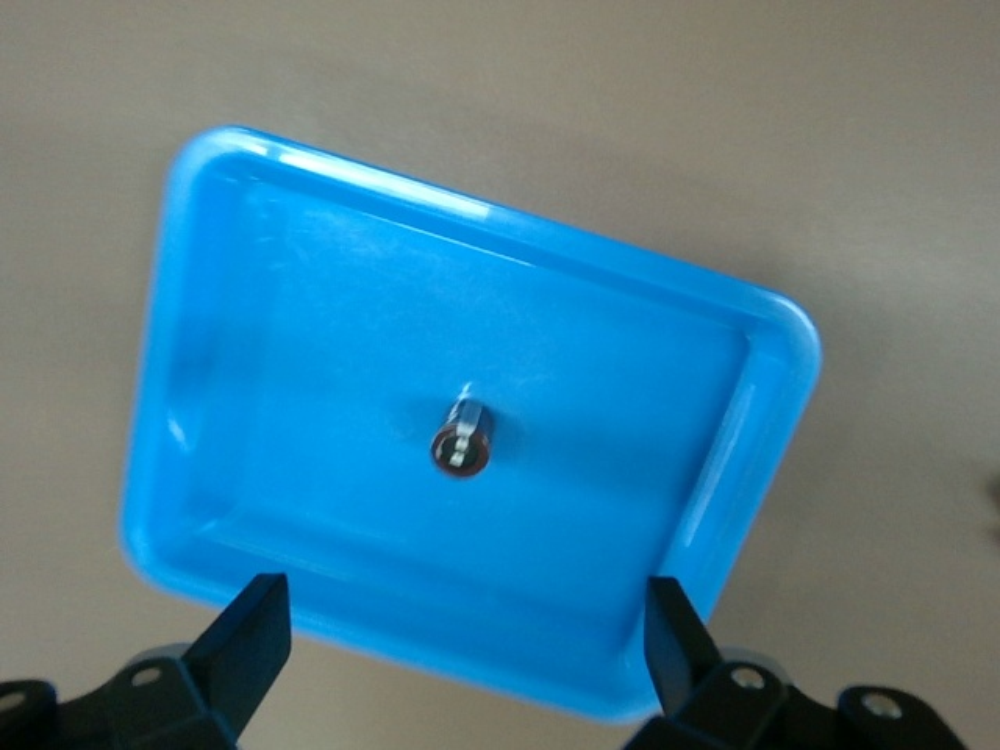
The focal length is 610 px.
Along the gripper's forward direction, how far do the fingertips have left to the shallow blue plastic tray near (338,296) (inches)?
6.9
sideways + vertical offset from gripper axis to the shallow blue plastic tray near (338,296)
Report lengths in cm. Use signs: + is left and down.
(8.1, -9.4)
